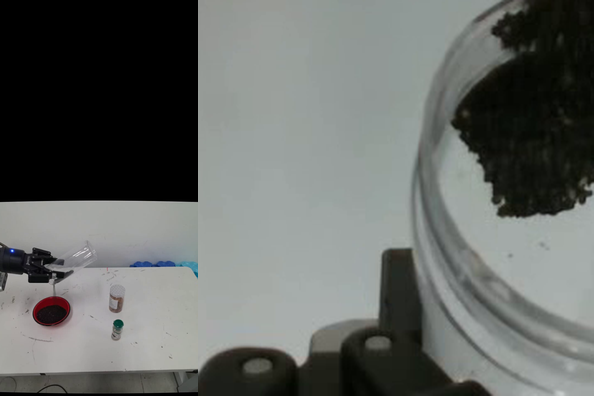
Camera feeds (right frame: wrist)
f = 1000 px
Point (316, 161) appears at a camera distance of 1135 mm.
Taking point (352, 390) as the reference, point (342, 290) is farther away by 1010 mm.
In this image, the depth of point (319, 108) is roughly 1130 mm.
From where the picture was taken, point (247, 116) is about 1126 mm away.
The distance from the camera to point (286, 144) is 1131 mm.
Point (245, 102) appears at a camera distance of 1124 mm.
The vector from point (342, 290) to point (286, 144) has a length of 179 mm.
